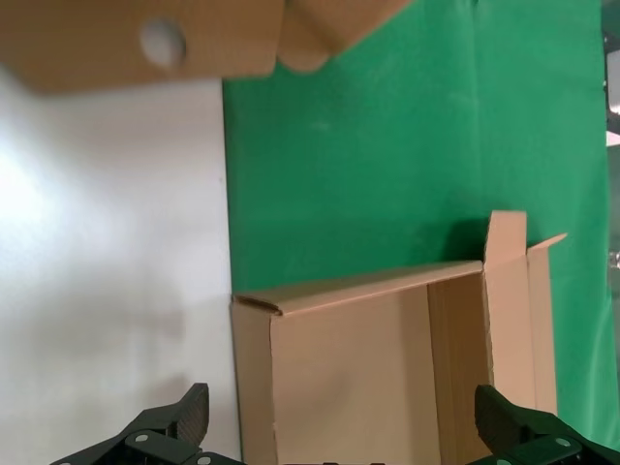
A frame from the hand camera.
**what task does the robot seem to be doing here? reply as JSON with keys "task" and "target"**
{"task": "handling or folding a box", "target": "open cardboard box"}

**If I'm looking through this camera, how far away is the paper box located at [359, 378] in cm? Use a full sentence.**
The paper box located at [359, 378] is at a depth of 27.8 cm.

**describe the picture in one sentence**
A black two-fingered gripper is at the bottom of the view near an open brown cardboard box on a green cloth, with a shiny white surface to the left and more blurry cardboard at the top.

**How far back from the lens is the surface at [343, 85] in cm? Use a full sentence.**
Measured from the camera, the surface at [343, 85] is 27.6 cm away.

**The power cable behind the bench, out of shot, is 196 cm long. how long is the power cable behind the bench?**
The power cable is 196 cm long.

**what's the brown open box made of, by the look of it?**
It looks like it's made of cardboard.

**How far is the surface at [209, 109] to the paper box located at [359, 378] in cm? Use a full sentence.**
The surface at [209, 109] and the paper box located at [359, 378] sit about 20.9 cm from each other.

